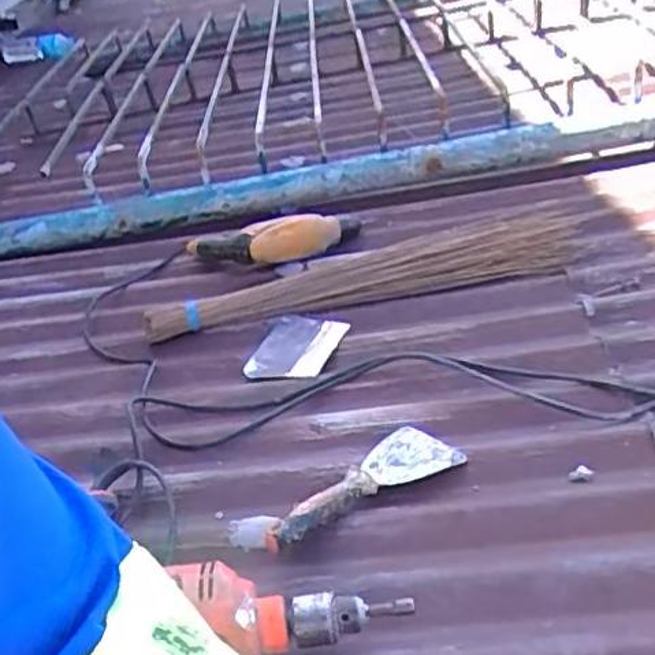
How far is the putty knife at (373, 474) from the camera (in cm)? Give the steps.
Edges: (264, 544), (463, 452)
True span parallel to the image plane ≈ 21.0 cm
Apparent span = √((463 − 264)² + (544 − 452)²) = 219 px
Focal length ≈ 770 px
Depth = focal length × true span / apparent span = 770 × 21.0 / 219 = 73.8 cm
